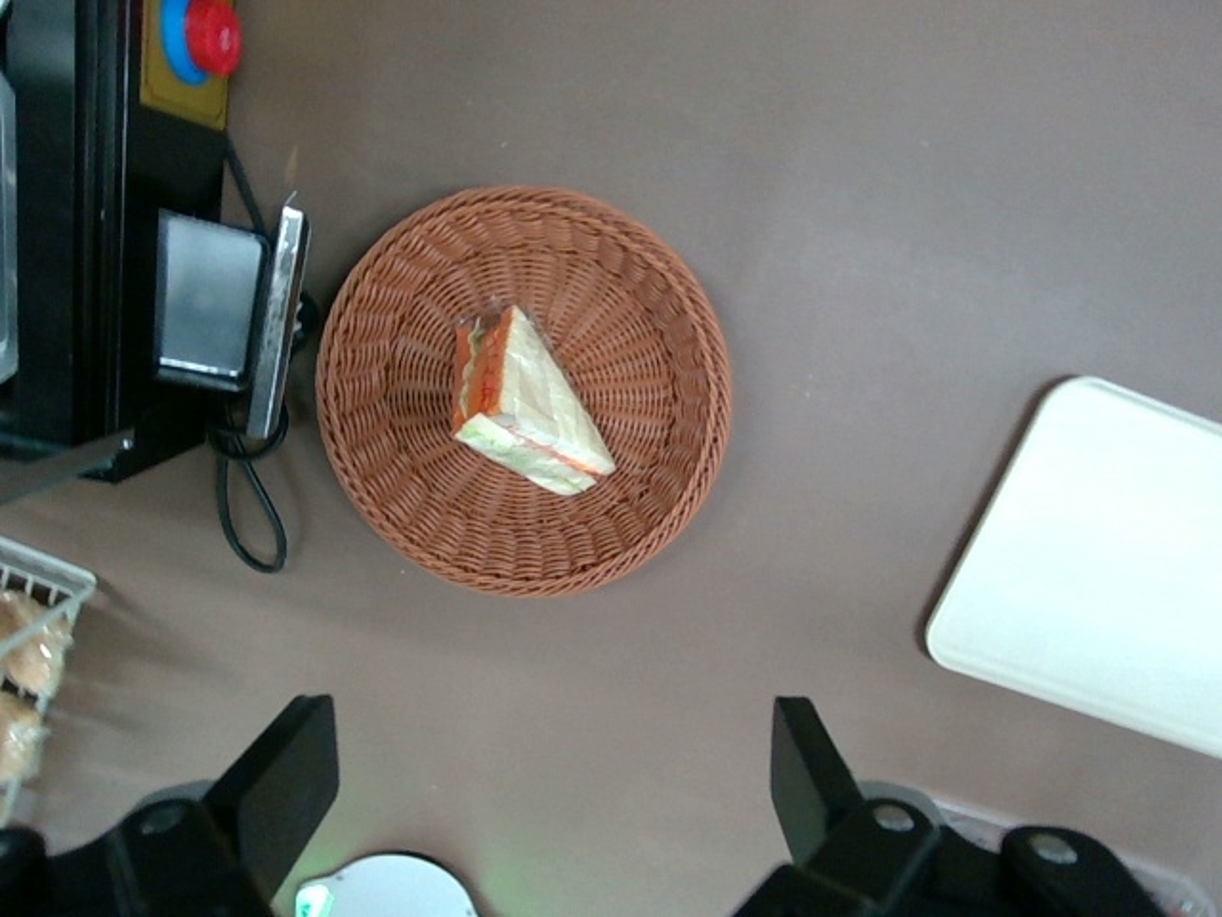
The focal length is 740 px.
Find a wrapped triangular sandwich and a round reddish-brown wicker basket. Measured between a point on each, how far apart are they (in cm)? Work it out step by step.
Wrapped triangular sandwich: at (531, 405), depth: about 47.4 cm
Round reddish-brown wicker basket: at (650, 287), depth: about 52.1 cm
Difference in the image plane: about 11.7 cm
Depth difference = 52.1 - 47.4 = 4.7 cm
Straight-line distance = sqrt(difference in the image plane^2 + depth difference^2) = sqrt(11.7^2 + 4.7^2) = 12.6 cm
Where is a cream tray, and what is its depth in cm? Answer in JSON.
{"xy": [1106, 574], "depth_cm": 62.0}
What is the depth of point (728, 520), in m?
0.606
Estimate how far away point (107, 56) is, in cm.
39.3
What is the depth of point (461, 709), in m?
0.651
